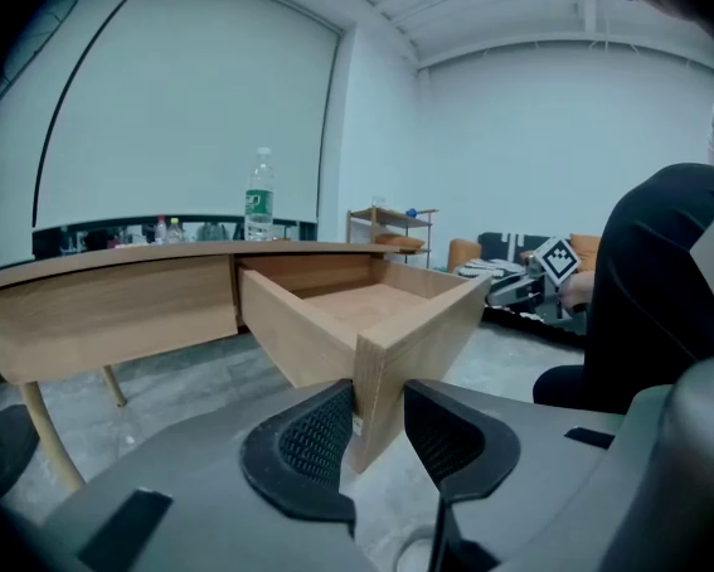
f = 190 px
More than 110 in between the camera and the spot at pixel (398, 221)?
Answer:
no
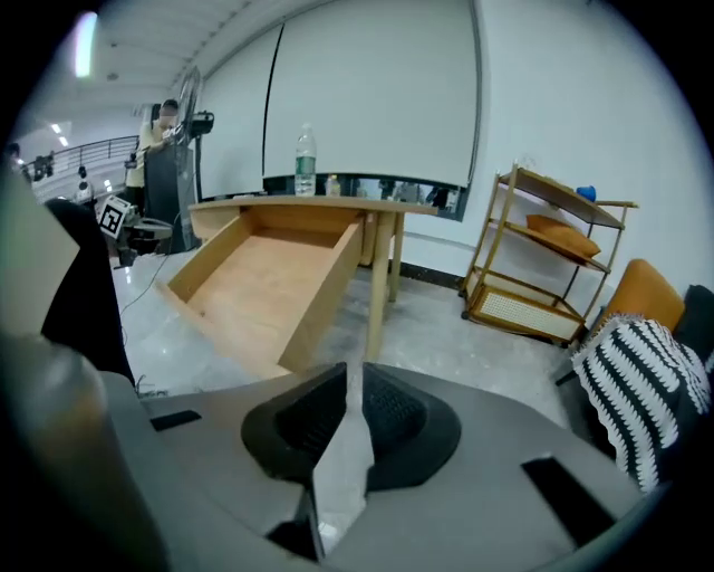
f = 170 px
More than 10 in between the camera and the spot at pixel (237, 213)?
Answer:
yes
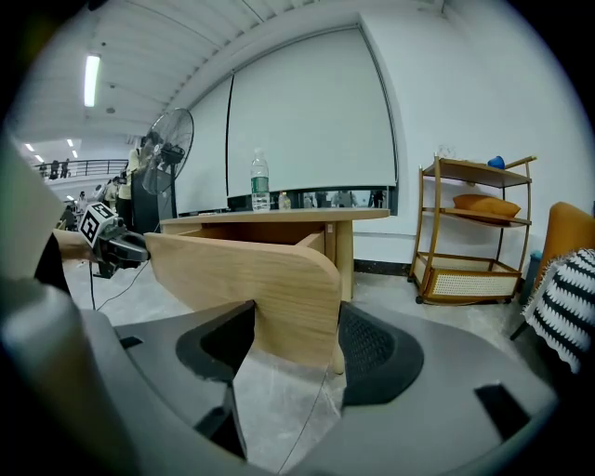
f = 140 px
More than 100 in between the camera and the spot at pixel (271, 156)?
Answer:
no
